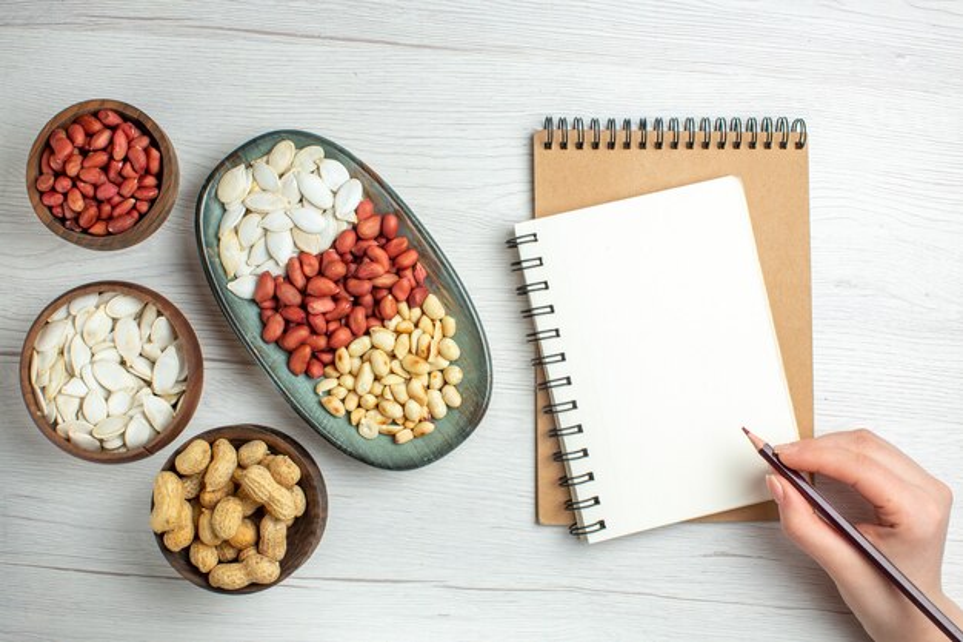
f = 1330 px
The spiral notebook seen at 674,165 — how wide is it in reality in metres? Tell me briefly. Around 0.180 m, I'd say.
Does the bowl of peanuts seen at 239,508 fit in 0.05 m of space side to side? No
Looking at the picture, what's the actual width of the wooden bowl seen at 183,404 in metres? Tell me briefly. About 0.116 m.
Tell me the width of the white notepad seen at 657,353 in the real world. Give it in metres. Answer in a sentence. I'd put it at 0.152 m.
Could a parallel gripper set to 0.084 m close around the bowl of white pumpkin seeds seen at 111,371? No
